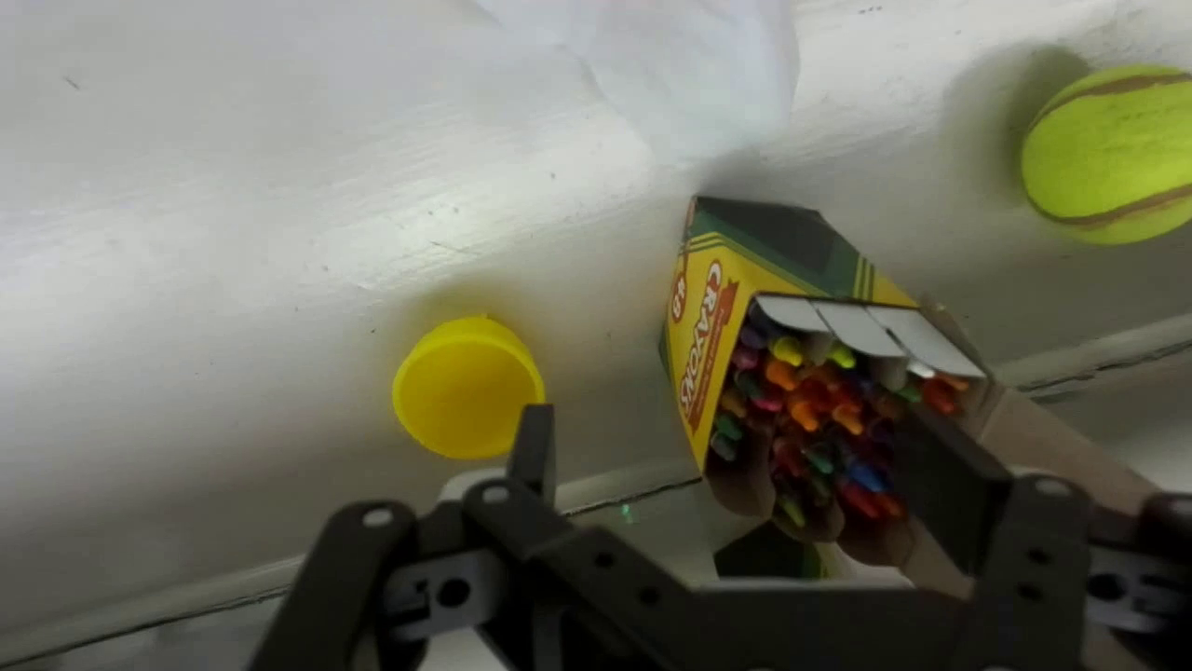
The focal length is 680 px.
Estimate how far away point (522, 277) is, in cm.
28.9
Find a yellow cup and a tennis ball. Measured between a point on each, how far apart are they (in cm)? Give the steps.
Yellow cup: pixel (468, 326), depth ≈ 27.5 cm
Tennis ball: pixel (1108, 154), depth ≈ 23.1 cm
Difference across the image ≈ 23.2 cm
Depth difference = 27.5 − 23.1 = 4.4 cm
Straight-line distance = √(difference across the image² + depth difference²) = √(23.2² + 4.4²) = 23.6 cm
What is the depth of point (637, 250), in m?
0.288
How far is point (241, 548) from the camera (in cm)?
35.0
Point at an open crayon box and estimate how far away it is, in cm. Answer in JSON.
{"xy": [712, 335], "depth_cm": 23.4}
